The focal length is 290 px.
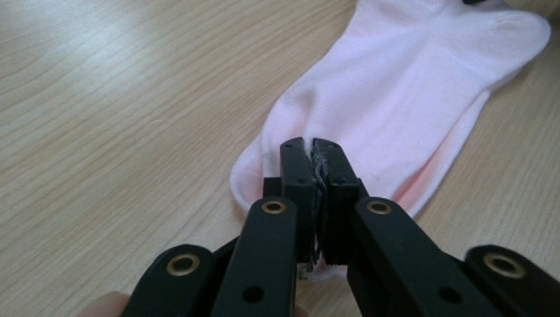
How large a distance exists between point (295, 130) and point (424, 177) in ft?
0.170

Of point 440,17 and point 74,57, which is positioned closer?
point 74,57

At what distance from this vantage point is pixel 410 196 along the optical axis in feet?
0.334

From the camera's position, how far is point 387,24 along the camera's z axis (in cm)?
16.2

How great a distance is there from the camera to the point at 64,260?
98 mm

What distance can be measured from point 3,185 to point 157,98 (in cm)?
6.7

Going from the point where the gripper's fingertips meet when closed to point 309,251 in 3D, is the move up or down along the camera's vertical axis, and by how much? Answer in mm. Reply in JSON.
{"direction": "down", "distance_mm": 19}

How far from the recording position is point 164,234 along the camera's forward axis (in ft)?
0.342

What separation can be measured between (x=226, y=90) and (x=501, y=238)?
13.3 cm

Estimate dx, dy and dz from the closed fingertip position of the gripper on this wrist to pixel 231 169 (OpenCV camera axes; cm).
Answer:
(-2.9, -0.3, 0.2)

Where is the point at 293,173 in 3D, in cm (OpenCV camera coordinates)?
(0.4, 0.4, 8.4)

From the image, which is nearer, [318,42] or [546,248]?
[546,248]

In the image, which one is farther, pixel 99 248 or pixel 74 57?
pixel 74 57

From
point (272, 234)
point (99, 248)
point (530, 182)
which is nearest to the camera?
point (272, 234)

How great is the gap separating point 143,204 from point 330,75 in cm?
9.3

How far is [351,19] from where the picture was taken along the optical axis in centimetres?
16.4

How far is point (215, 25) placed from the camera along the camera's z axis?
0.161 meters

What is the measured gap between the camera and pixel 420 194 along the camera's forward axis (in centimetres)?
10.3

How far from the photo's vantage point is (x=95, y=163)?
0.380 ft

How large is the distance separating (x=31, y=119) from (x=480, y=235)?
0.635 feet

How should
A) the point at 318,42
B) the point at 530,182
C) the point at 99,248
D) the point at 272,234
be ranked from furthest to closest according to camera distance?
the point at 318,42
the point at 530,182
the point at 99,248
the point at 272,234

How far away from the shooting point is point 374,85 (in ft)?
0.412

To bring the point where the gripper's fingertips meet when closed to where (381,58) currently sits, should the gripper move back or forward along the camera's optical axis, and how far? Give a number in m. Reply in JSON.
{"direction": "forward", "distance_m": 0.022}

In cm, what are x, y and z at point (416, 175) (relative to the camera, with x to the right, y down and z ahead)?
(5.1, 0.6, 10.7)

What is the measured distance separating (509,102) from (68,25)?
0.237m

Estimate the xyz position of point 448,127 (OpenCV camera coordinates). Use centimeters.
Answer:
(7.1, -1.3, 12.0)

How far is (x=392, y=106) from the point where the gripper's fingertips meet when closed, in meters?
0.052
